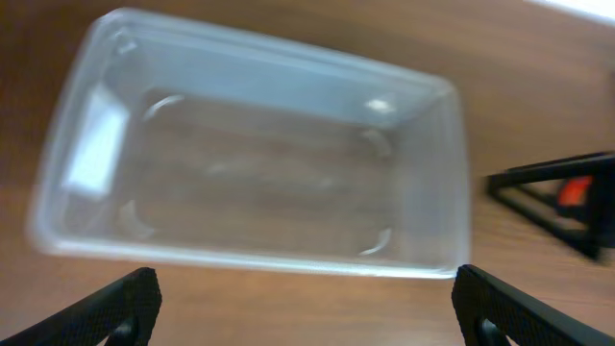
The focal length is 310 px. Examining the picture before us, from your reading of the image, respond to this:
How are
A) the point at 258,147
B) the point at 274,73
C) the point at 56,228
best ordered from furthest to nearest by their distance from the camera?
the point at 258,147, the point at 274,73, the point at 56,228

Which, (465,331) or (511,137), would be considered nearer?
(465,331)

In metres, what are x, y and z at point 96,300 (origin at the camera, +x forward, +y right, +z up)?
(0.071, -0.049, -0.029)

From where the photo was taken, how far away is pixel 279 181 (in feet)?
1.122

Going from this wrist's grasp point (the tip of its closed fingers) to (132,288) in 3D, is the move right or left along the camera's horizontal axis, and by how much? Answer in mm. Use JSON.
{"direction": "left", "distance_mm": 46}

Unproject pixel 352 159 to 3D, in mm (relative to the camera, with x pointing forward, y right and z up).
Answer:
(371, 52, 18)

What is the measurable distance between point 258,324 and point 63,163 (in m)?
0.213

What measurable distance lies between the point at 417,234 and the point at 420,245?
13mm

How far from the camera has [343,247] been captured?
1.117ft

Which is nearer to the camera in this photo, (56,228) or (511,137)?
(56,228)

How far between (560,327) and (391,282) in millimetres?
301

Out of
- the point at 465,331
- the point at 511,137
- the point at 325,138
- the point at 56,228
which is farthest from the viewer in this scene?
the point at 511,137

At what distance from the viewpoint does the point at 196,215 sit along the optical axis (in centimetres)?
31.3

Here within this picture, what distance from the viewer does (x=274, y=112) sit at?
36.2cm

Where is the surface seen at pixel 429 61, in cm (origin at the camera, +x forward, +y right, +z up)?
(44.0, 17.1, 16.0)

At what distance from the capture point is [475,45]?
47.1 cm

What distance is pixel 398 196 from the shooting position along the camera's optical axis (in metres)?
0.368

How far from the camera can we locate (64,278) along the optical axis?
27.3 cm

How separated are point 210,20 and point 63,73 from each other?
167 mm

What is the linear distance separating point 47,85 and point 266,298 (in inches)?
12.11

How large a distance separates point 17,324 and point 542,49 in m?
0.749

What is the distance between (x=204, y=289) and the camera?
297 millimetres

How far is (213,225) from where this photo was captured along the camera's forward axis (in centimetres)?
31.4

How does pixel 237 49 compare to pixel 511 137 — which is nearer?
pixel 237 49

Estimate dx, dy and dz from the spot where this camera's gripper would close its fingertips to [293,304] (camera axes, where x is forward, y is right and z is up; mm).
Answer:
(218, -14, -97)

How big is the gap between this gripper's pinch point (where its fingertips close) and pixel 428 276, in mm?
192

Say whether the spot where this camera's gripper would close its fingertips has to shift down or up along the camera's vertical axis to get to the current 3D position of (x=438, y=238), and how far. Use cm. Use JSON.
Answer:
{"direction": "down", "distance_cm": 2.5}
